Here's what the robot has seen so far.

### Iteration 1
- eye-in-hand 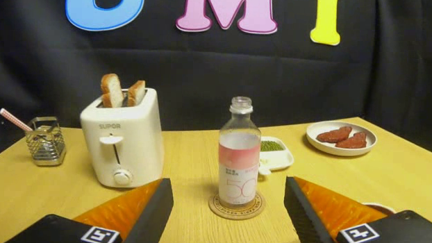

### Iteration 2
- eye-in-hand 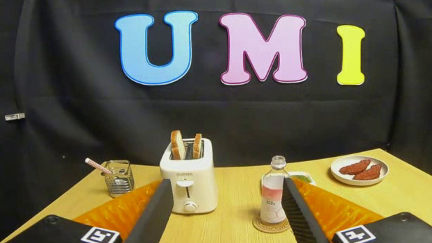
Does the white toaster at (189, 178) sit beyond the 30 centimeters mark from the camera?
yes
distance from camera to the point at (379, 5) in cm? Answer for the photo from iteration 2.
80.8 centimeters
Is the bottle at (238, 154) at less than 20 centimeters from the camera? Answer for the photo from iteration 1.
no
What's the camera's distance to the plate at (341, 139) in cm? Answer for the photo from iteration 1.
54.7 centimeters
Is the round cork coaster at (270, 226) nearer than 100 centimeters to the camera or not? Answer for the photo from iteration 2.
yes
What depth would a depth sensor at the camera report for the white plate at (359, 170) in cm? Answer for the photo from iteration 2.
62.4 centimeters
